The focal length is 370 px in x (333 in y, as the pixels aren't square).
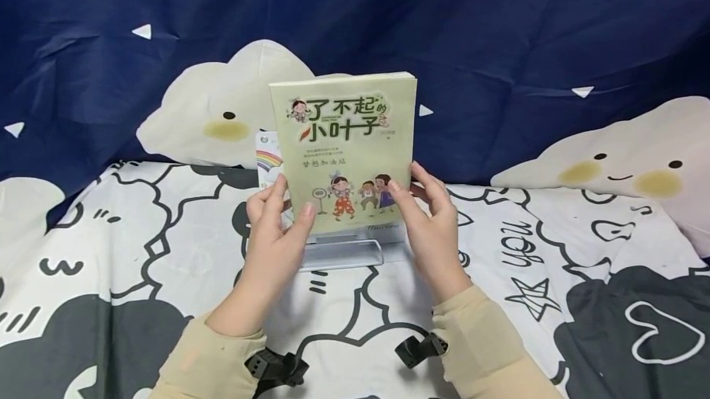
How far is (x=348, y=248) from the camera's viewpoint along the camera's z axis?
0.57 m

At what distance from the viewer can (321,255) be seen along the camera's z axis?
1.839 ft

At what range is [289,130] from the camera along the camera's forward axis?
1.308ft

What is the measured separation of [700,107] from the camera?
1.730ft

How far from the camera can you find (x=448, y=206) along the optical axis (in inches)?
15.09

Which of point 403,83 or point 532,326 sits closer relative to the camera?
point 403,83

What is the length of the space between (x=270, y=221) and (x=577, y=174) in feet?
1.90

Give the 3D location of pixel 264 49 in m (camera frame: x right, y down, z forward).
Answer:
(-0.128, -0.237, 0.535)

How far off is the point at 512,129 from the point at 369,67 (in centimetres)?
24.6

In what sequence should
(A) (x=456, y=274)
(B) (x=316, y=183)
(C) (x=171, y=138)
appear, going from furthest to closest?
(C) (x=171, y=138), (B) (x=316, y=183), (A) (x=456, y=274)

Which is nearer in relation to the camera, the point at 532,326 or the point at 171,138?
the point at 532,326

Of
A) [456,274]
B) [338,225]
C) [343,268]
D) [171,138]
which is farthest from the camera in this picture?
[171,138]

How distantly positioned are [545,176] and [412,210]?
16.94 inches

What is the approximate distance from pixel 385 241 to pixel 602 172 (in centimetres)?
43.3

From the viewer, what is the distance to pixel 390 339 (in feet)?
1.51

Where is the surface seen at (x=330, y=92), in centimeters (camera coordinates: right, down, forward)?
(-2.4, -12.0, 37.5)

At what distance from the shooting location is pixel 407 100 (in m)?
0.39

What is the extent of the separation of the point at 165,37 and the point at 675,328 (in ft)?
2.71

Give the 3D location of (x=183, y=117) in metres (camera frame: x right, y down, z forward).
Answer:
(-0.283, -0.152, 0.638)

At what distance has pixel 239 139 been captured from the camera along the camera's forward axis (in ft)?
2.21

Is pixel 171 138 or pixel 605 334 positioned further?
pixel 171 138

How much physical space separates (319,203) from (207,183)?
32.3 centimetres

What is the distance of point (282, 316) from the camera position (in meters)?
0.49
